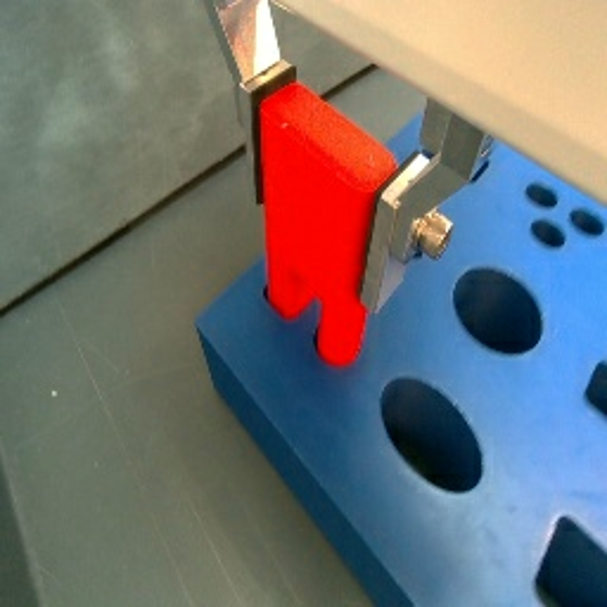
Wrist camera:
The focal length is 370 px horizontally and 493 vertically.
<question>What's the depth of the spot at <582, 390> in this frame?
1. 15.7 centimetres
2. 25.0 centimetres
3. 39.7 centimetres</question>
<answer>1.</answer>
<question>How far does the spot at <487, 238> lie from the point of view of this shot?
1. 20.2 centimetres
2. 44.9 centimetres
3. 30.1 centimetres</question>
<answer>1.</answer>
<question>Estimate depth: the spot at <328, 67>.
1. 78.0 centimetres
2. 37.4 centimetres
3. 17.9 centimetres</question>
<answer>2.</answer>
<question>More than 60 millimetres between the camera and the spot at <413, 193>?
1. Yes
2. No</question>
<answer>1.</answer>
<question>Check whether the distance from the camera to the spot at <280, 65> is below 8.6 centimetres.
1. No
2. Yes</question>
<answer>1.</answer>
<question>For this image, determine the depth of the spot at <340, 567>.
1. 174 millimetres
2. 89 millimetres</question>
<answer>1.</answer>
